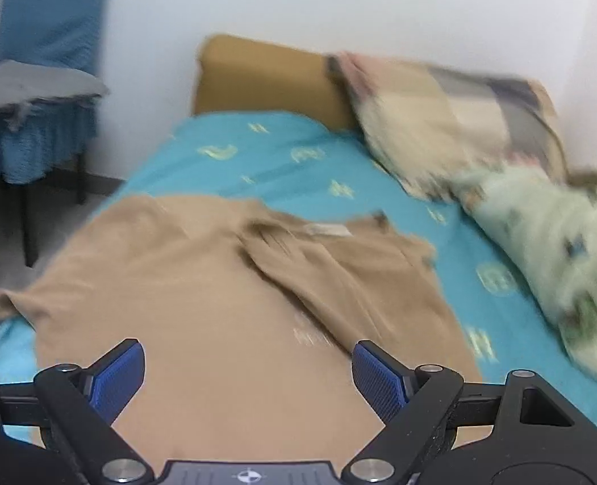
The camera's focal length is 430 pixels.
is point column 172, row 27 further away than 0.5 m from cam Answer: yes
